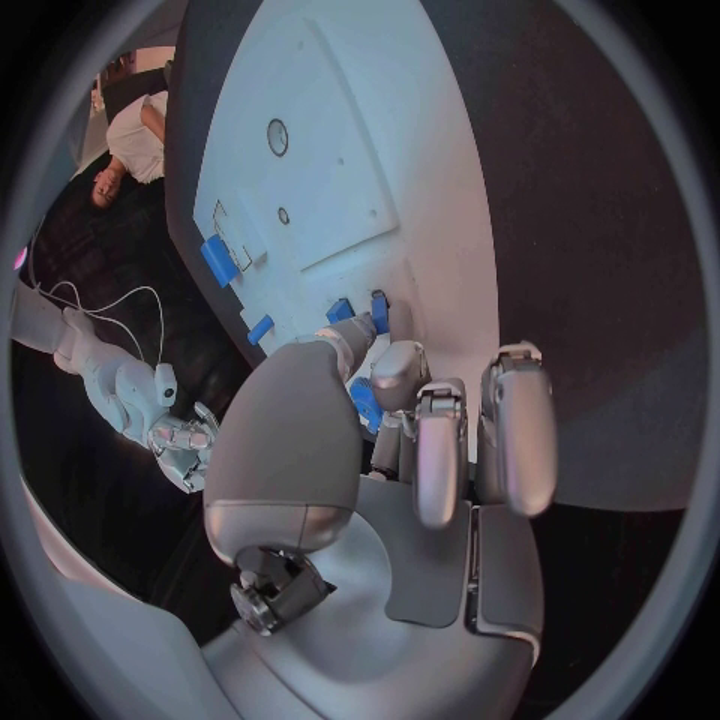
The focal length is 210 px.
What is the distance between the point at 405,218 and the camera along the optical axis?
4.19 inches

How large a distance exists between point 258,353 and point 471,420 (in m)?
0.49

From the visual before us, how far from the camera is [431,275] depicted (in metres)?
0.12

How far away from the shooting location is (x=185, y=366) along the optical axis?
866mm

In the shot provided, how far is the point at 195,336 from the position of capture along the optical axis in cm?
89.3

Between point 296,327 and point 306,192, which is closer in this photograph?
point 306,192

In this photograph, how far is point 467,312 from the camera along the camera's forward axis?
12.2 cm

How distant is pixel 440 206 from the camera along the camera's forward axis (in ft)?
0.30

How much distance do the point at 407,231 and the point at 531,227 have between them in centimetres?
7.0

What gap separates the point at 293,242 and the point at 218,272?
0.17 metres

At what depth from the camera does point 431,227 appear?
0.335ft

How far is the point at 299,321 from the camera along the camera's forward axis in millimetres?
246

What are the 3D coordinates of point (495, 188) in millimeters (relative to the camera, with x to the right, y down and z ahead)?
(63, -66, 72)

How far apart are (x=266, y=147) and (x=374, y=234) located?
0.10 metres

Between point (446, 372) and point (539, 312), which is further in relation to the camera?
point (446, 372)

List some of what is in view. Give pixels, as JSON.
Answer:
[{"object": "palm", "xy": [437, 555]}]

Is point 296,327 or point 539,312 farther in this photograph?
point 296,327

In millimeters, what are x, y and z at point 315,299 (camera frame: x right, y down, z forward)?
(-48, -49, 197)
